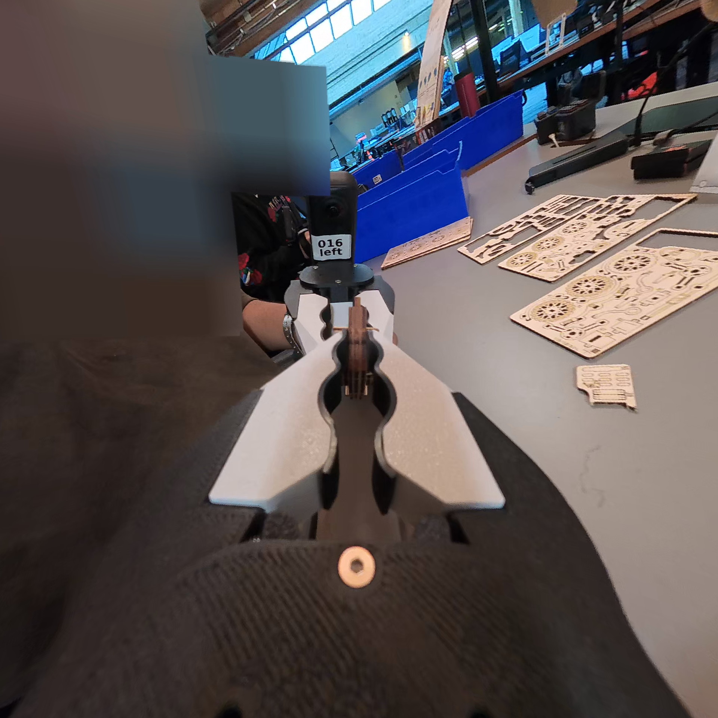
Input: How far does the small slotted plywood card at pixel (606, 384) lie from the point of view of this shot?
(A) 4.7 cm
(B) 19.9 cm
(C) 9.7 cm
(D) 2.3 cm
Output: B
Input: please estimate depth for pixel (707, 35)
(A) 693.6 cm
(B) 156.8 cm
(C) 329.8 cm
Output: B
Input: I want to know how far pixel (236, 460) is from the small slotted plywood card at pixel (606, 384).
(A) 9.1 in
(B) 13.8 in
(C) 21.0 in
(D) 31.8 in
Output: A
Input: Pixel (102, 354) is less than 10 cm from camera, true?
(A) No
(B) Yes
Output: A
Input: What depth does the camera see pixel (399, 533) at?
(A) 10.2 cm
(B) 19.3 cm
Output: B
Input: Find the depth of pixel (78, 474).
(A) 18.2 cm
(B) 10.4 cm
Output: A
